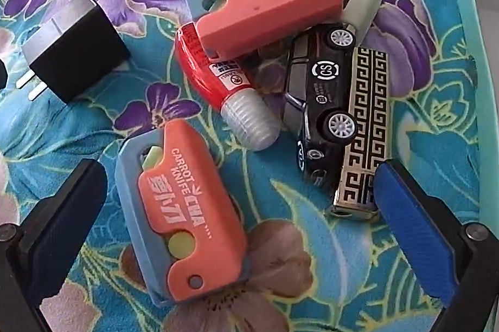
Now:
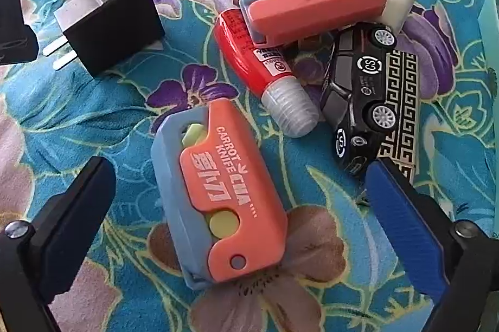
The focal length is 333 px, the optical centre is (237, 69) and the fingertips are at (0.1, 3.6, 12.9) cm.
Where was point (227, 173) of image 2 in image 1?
[181, 195]
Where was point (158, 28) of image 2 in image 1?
[122, 49]
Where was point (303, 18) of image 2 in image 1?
[253, 28]
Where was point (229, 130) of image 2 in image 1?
[183, 152]
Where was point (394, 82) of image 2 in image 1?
[362, 84]
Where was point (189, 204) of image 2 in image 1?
[148, 227]
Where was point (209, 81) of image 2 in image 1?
[172, 99]
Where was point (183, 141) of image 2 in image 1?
[143, 164]
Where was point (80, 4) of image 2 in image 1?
[44, 34]
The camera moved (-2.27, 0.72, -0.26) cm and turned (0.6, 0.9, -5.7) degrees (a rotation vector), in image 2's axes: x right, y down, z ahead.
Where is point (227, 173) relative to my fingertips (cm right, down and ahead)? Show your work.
In image 1: (181, 195)
Lens distortion: small
With the camera's turn undone = (181, 195) rotated by (-0.6, -0.9, 5.7) degrees = (163, 193)
Shift in x = 163 − 227 = -64 px
Pixels from centre = 163 − 237 = -74 px
Depth = (focal length × move right − pixels from centre × move ahead) ÷ shift = (333 × (-2.27) − (-74) × (-0.26)) ÷ (-64) = (-755.91 − 19.24) ÷ (-64) = -775.15 ÷ (-64) = 12.1 cm
Right of the camera = (x − centre x) × depth ÷ focal length = (227 − 237) × 12.1 ÷ 333 = -0.4 cm
Down from the camera = (y − centre y) × depth ÷ focal length = (173 − 69) × 12.1 ÷ 333 = 3.8 cm
From the fingertips = (right, down, depth) − fingertips = (-0.4, 3.8, 12.1) − (0.1, 3.6, 12.9) = (-0.5, 0.2, -0.8) cm
Between the fingers? yes
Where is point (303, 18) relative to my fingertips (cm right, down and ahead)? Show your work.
In image 1: (253, 28)
Lens distortion: small
With the camera's turn undone = (253, 28) rotated by (-0.6, -0.9, 5.7) degrees = (252, 33)
Shift in x = 252 − 303 = -51 px
Pixels from centre = 252 − 237 = 15 px
Depth = (focal length × move right − pixels from centre × move ahead) ÷ shift = (333 × (-2.27) − 15 × (-0.26)) ÷ (-51) = (-755.91 − (-3.9)) ÷ (-51) = -752.01 ÷ (-51) = 14.7 cm
Right of the camera = (x − centre x) × depth ÷ focal length = (303 − 237) × 14.7 ÷ 333 = 2.9 cm
Down from the camera = (y − centre y) × depth ÷ focal length = (18 − 69) × 14.7 ÷ 333 = -2.3 cm
From the fingertips = (right, down, depth) − fingertips = (2.9, -2.3, 14.7) − (0.1, 3.6, 12.9) = (2.8, -5.9, 1.8) cm
Between the fingers? no
